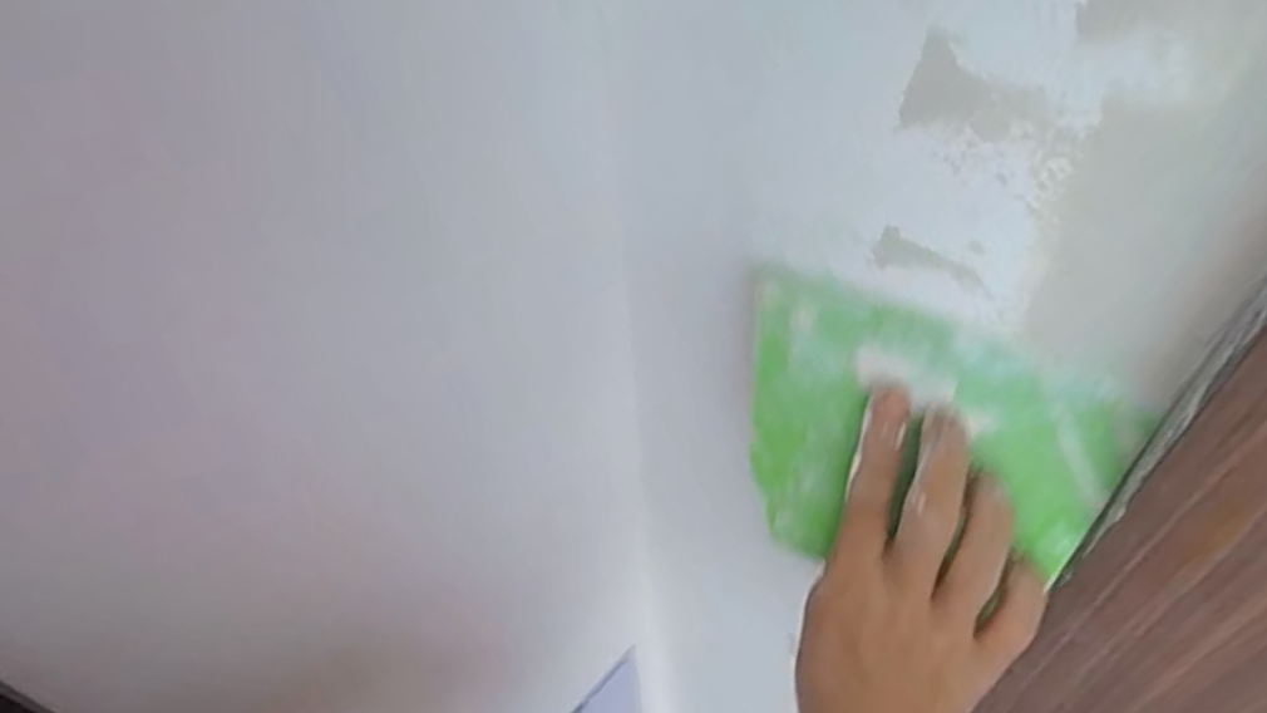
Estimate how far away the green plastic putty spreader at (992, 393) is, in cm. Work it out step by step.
Edges: (757, 293), (1154, 429)
Actual size ≈ 19.4 cm
Size in the image = √((1154 - 757)² + (429 - 293)²) = 420 px
Focal length ≈ 790 px
Depth = focal length · actual size / size in the image = 790 · 19.4 / 420 = 36.5 cm
